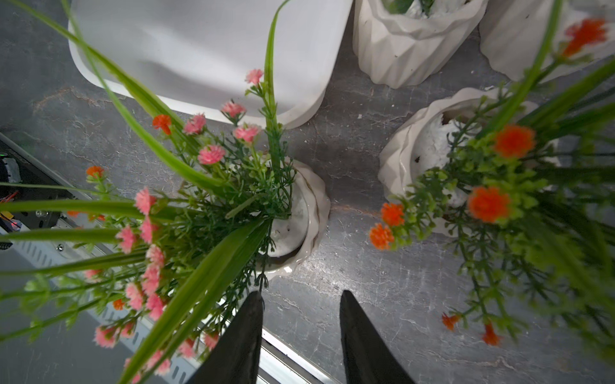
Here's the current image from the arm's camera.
**Question:** How distant is point x=455, y=29 from the orange-flowered pot located at x=409, y=159? Use a full sentence.
**Answer:** The real-world distance between the orange-flowered pot located at x=409, y=159 and point x=455, y=29 is approximately 8.5 centimeters.

**Question:** Is the gap between the camera and the pink pot located at x=305, y=212 smaller than 6.3 centimeters?
**Answer:** nope

**Question:** How far into the scene is point x=518, y=28, counting from the camera? Use a full sentence.
**Answer:** The distance from the camera to point x=518, y=28 comes out to 15.5 centimeters.

**Question:** Tell me the distance from the viewpoint to the orange-flowered pot located at x=409, y=159. Use a full sentence.
**Answer:** In camera coordinates, the orange-flowered pot located at x=409, y=159 has a depth of 13.5 centimeters.

**Question:** Would you say point x=217, y=21 or point x=440, y=183 is farther from the camera? Use a full sentence.
**Answer:** Measured from the camera, the farther of point x=217, y=21 and point x=440, y=183 is point x=217, y=21.

**Question:** Estimate the camera's range to point x=302, y=224. Tell me briefly.
**Answer:** The distance between the lens and point x=302, y=224 is 15.6 centimeters.

**Question:** Point x=455, y=29 vs point x=464, y=341, which is nearer the lens? Use a full sentence.
**Answer:** For point x=455, y=29 versus point x=464, y=341, closer to the camera is point x=455, y=29.

